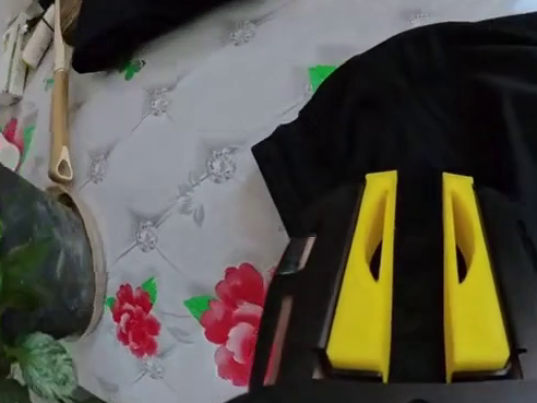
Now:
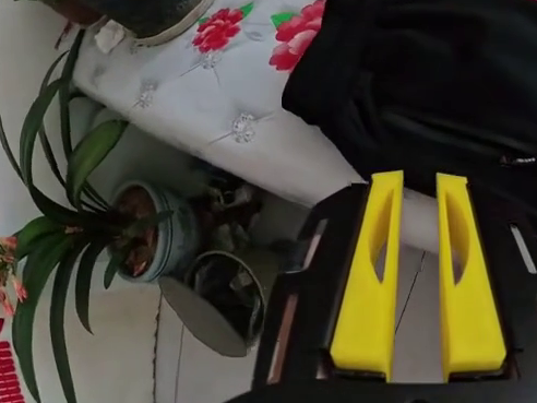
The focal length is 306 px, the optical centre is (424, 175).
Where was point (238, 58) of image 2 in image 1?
[183, 369]
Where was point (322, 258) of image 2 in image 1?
on the gripper
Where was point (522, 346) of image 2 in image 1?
on the gripper
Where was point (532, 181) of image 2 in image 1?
out of view
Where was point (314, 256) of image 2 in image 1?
on the gripper
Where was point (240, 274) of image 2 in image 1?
out of view
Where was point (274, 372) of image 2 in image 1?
on the gripper
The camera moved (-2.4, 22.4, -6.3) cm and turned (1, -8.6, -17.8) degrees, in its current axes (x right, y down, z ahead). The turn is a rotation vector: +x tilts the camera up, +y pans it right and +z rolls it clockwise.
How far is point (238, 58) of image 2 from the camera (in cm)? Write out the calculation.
Match in image 1: (183, 369)
Lens distortion: too large to triangulate
Depth by eye ≈ 27.3 cm
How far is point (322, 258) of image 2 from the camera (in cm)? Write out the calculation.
Match in image 1: it moves with the camera, so can't triangulate
Depth by eye ≈ 8.3 cm
